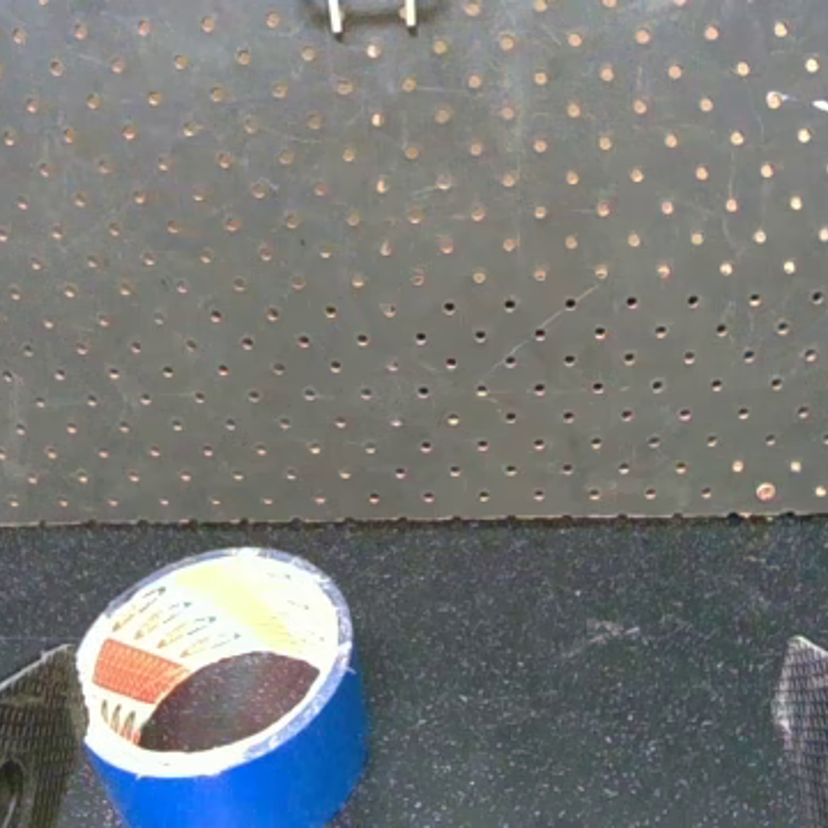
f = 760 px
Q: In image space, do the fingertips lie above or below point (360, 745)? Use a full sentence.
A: The fingertips appear above point (360, 745) in the picture.
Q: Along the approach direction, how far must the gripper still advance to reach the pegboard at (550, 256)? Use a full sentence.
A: In the gripper's forward direction, the gap from the tips to the pegboard at (550, 256) measures 23.5 cm.
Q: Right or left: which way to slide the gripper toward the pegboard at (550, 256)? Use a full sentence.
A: In this image, the pegboard at (550, 256) sits on the gripper's right.
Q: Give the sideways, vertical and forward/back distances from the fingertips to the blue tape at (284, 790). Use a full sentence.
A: Relative to the jaws and in their own frame, the blue tape at (284, 790) is 4.4 cm left, 12.3 cm down and 6.6 cm forward.
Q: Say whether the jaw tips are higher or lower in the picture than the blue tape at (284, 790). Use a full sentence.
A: In the picture, the jaw tips appear higher than the blue tape at (284, 790).
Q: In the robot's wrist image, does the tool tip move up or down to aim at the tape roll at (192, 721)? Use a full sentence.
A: In image space, the end effector points at the tape roll at (192, 721) after moving down.
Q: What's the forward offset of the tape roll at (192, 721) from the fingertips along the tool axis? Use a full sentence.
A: The tape roll at (192, 721) lies ahead of the gripper tips, along the gripper axis, by 11.5 cm.
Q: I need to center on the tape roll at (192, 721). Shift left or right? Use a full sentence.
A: Relative to the gripper, the tape roll at (192, 721) is on the left.
